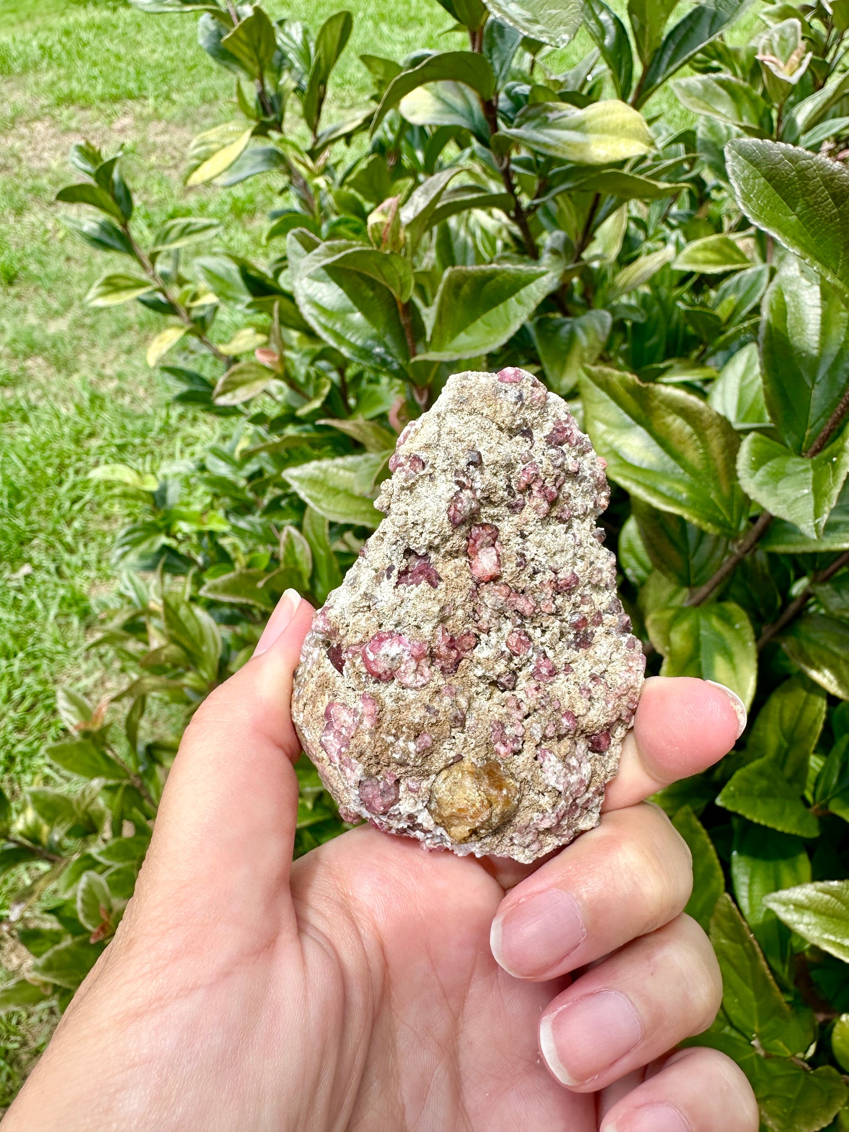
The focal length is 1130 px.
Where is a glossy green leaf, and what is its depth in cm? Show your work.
Location: (664, 449)
Endpoints: (586, 376), (741, 519)
Size in the image = sqrt((741 - 586)^2 + (519 - 376)^2) = 211 px
Physical size: about 3.8 cm
Distance = focal length * physical size / size in the image = 1130 * 3.8 / 211 = 20.4 cm
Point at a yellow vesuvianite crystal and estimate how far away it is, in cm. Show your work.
Location: (472, 798)
Endpoints: (429, 809), (517, 787)
Size in the image = sqrt((517 - 429)^2 + (809 - 787)^2) = 91 px
Physical size: about 1.4 cm
Distance = focal length * physical size / size in the image = 1130 * 1.4 / 91 = 17.4 cm
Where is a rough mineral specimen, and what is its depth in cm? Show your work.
Location: (476, 634)
Endpoints: (448, 848), (509, 369)
Size in the image = sqrt((509 - 448)^2 + (848 - 369)^2) = 483 px
Physical size: about 7.5 cm
Distance = focal length * physical size / size in the image = 1130 * 7.5 / 483 = 17.5 cm
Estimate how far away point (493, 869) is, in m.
0.199
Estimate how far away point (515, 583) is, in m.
0.177
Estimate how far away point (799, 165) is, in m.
0.165
